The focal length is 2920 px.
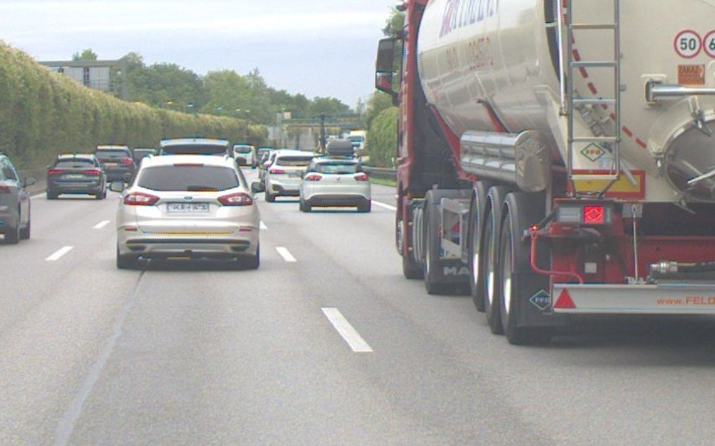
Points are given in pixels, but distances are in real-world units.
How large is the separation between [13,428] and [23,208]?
29.6m

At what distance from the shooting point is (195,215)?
3534 centimetres

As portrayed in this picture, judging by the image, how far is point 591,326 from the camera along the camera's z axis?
20601 millimetres

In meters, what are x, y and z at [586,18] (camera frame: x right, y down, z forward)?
(1.55, -1.38, 19.78)

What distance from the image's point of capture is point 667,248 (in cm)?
1975

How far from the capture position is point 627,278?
19978mm

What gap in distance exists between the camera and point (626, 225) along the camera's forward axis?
19.5 m

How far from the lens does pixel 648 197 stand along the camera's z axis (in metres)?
19.8

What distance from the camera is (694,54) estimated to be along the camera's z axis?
1941cm

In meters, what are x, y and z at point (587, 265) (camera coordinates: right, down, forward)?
(1.56, 0.28, 19.91)

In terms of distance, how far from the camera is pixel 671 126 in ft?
64.2

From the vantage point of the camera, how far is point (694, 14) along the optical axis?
19379mm

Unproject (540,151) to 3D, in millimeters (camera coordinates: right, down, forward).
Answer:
(1399, -544, 22407)

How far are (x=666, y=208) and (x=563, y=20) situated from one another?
5.65 feet
